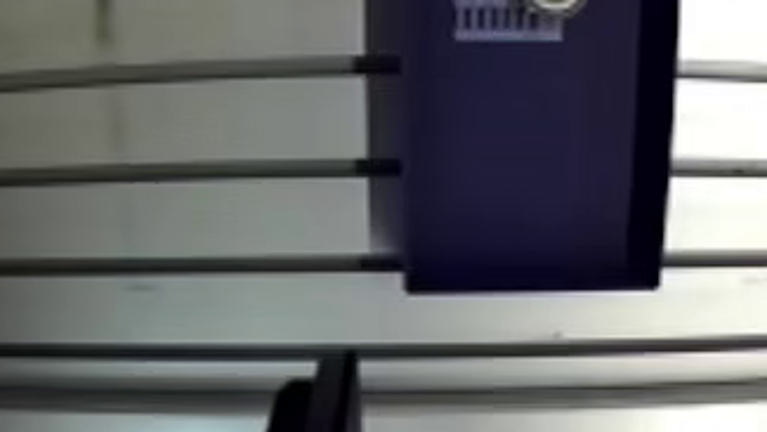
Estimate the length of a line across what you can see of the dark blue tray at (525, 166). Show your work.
True span ~ 12.6 cm
Edges: (402, 64), (676, 64)
Apparent span = 676 - 402 = 274 px
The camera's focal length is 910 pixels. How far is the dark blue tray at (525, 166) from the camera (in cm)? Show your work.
Depth = focal length * true span / apparent span = 910 * 12.6 / 274 = 41.8 cm
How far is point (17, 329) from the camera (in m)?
0.47
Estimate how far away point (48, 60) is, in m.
0.41
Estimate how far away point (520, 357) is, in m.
0.48
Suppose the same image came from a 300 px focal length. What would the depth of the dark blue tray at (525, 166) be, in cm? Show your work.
Depth = focal length * true span / apparent span = 300 * 12.6 / 274 = 13.8 cm
